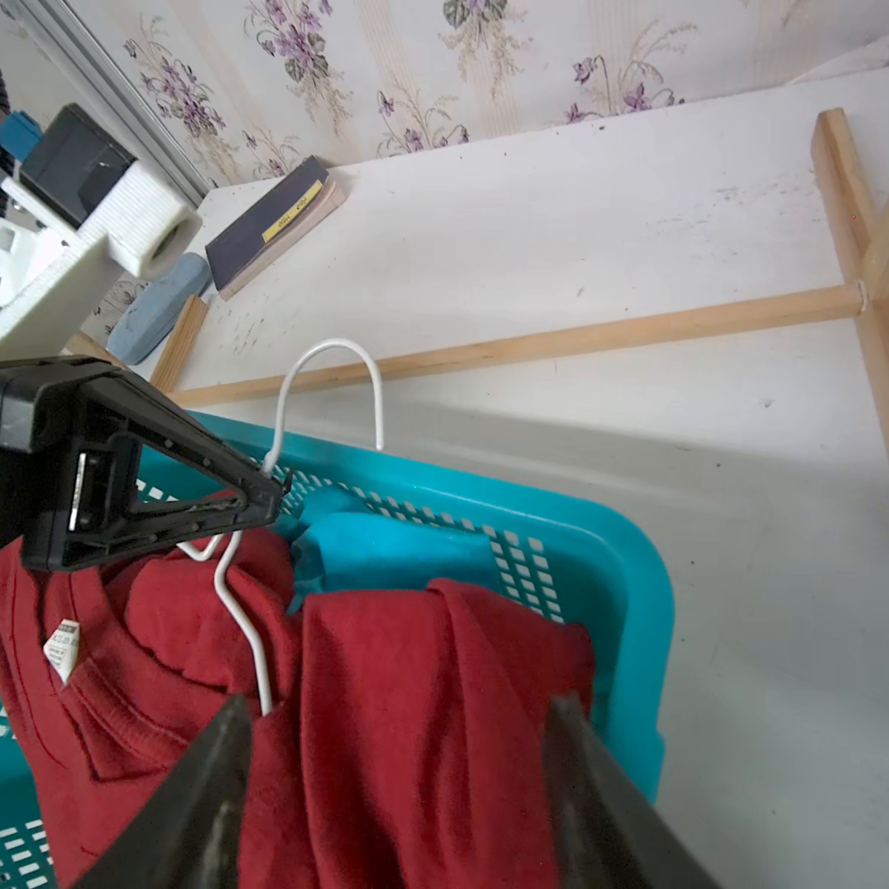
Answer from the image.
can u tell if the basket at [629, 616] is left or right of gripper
Right!
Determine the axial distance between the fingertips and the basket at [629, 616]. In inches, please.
About 2.4 in.
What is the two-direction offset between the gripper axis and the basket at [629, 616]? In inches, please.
3.0 in right, then 1.3 in down.
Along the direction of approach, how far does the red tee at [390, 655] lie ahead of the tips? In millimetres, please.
59 mm.
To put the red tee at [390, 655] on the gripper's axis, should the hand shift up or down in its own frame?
Down.
